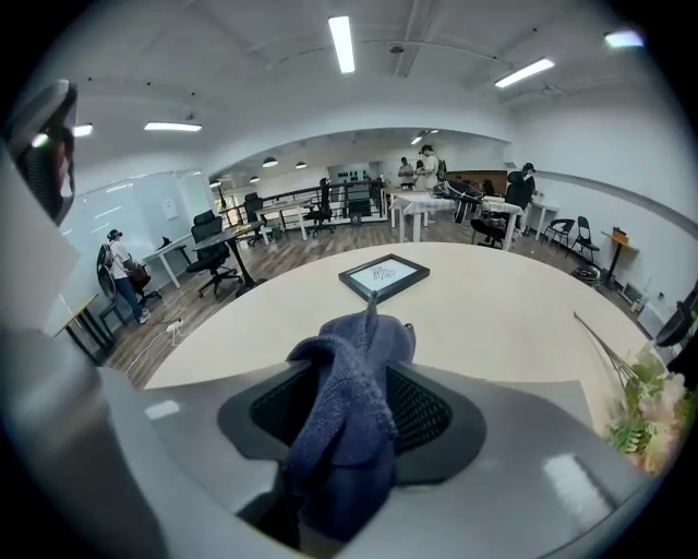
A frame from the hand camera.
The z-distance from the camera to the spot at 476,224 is 174.4 cm.
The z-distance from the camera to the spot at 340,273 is 34.2 cm.
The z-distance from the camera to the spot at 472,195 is 114.3 cm.
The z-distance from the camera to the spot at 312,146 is 452.2 cm.
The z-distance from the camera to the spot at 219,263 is 185.4 cm.
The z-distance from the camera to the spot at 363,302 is 27.7 cm.
